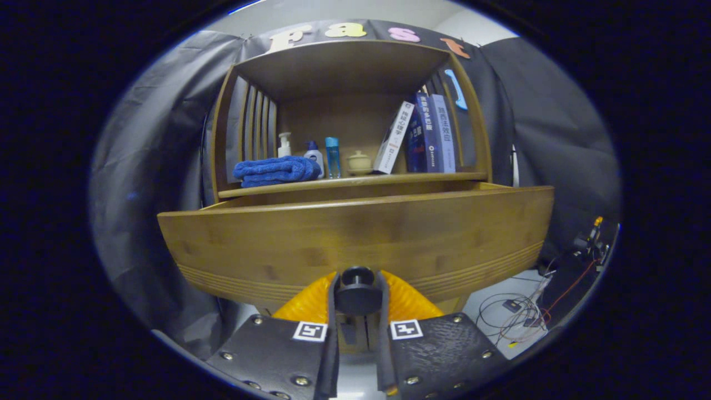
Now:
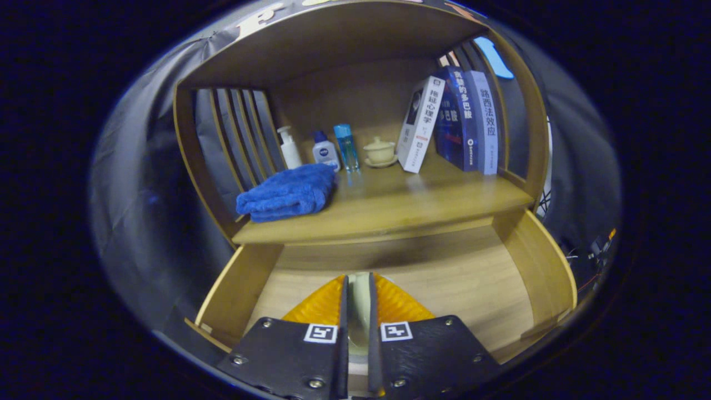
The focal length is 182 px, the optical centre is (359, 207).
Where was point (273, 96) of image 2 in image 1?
[281, 110]
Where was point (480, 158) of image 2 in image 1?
[440, 160]
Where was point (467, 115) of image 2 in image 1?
[429, 128]
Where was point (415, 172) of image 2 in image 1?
[387, 173]
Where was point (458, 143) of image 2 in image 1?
[422, 151]
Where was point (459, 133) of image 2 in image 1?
[422, 143]
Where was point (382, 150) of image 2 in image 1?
[361, 158]
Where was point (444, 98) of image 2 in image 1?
[412, 117]
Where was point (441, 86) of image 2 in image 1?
[410, 108]
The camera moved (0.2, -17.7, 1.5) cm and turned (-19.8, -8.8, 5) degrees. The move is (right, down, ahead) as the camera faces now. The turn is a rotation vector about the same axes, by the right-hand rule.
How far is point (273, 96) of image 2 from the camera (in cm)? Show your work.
Match in image 1: (281, 110)
Lens distortion: too large to triangulate
Depth ~ 41.4 cm
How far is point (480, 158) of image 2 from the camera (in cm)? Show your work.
Match in image 1: (440, 160)
Lens distortion: too large to triangulate
Depth ~ 30.1 cm
